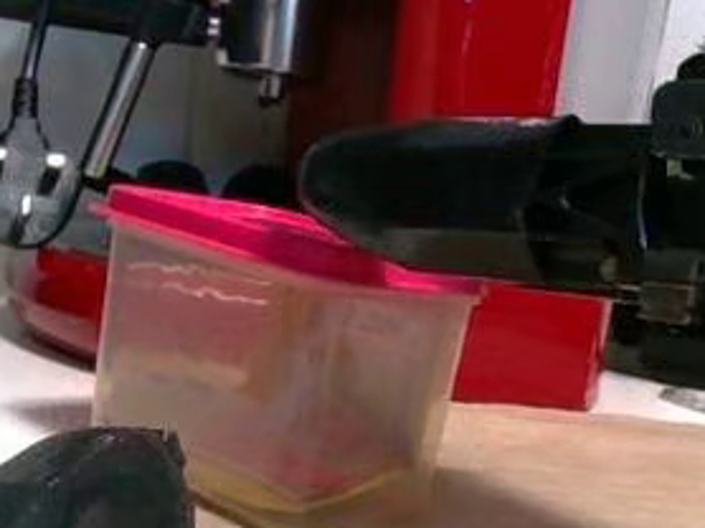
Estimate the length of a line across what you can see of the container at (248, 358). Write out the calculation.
Actual span ≈ 9.7 cm
Edge pixels: (103, 316), (446, 416)
Apparent span = √((446 − 103)² + (416 − 316)²) = 357 px
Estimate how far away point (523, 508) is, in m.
0.283
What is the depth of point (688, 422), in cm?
48.7
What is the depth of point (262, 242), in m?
0.235
